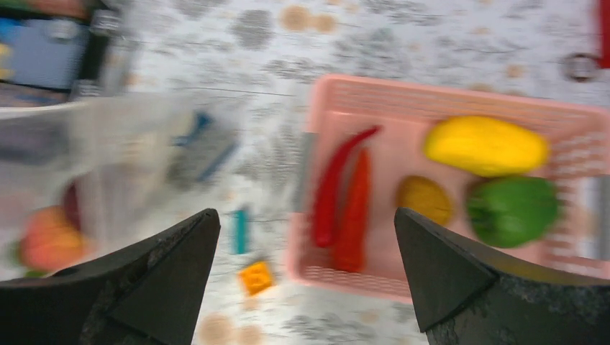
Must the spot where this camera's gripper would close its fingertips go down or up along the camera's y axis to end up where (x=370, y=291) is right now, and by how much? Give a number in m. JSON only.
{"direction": "down", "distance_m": 0.087}

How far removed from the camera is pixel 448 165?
1.233ft

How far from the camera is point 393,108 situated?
36.5 centimetres

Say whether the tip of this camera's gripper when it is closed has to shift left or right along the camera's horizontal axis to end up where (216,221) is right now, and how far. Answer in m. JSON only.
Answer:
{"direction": "left", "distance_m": 0.042}

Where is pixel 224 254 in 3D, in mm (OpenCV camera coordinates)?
(-102, 95, 378)

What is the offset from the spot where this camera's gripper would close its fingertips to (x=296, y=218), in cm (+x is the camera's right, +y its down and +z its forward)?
(-1.1, 2.2, 14.7)

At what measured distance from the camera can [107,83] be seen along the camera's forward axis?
16.45 inches

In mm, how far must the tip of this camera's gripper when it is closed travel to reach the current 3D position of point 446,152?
242

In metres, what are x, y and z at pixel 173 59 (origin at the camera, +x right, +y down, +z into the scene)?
(-0.183, -0.159, 0.420)

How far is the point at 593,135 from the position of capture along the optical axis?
302mm

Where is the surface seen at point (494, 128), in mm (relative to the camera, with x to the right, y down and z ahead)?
(195, -50, 323)

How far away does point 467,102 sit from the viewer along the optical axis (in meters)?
0.322

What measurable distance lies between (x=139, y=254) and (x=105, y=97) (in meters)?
0.402

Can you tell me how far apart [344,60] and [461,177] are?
20.9 centimetres

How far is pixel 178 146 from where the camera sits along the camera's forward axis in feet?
1.313

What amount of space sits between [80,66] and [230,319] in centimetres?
36.7

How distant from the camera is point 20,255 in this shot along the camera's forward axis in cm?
30.0

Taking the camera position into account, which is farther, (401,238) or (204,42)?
(204,42)

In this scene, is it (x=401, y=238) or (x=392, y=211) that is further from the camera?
(x=392, y=211)

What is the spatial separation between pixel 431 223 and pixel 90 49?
0.457 meters

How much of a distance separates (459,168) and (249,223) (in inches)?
10.36

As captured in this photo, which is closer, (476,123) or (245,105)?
(476,123)

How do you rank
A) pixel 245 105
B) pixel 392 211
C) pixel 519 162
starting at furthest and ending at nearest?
pixel 245 105, pixel 392 211, pixel 519 162

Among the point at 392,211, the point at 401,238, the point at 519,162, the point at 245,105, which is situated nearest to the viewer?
the point at 401,238

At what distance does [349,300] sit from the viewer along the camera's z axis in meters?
0.363

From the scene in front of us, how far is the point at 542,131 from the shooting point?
35.0cm

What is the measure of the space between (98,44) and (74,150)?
14.1 centimetres
